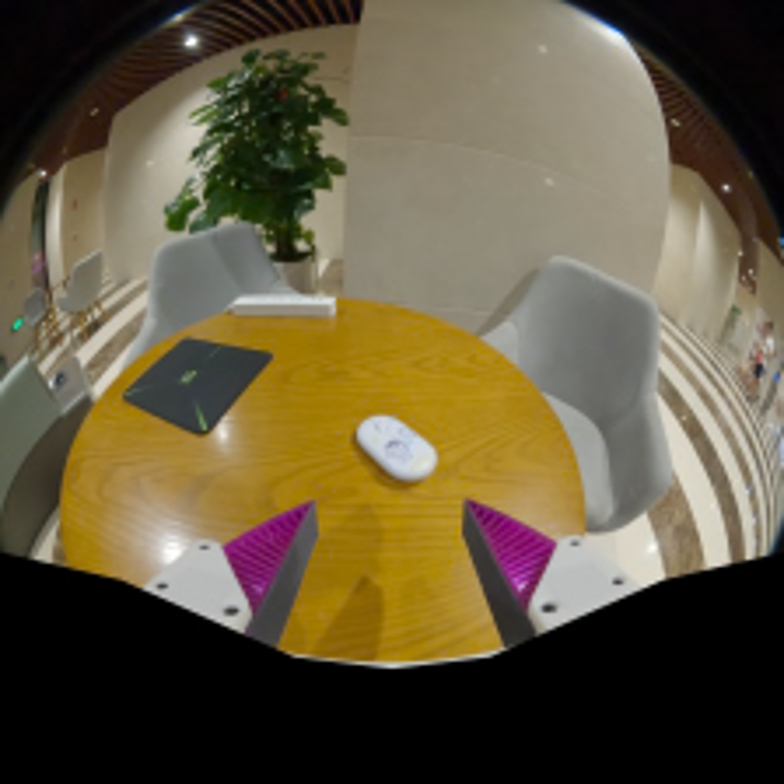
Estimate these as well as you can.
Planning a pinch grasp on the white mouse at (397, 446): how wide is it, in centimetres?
Around 5.7 cm, I'd say.
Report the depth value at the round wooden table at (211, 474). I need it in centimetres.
It's roughly 30.7 cm from the lens.
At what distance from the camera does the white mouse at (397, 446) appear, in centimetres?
Its depth is about 33.7 cm.
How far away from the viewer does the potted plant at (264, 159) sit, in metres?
Around 1.021 m.
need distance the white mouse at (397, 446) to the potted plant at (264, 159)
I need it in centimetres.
My estimate is 146.8 cm.
